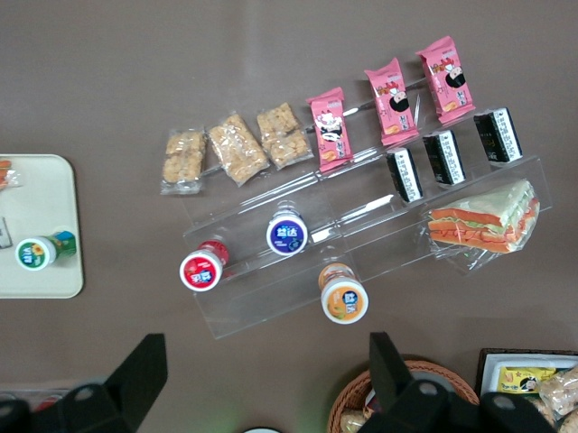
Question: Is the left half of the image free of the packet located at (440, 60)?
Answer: yes

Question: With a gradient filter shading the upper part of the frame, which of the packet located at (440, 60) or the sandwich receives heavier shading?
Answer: the packet

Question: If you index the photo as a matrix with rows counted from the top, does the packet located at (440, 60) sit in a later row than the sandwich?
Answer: no

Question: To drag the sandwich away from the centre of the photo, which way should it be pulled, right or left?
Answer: right

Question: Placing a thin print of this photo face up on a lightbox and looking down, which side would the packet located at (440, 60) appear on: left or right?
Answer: right

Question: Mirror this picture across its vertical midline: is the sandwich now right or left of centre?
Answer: left

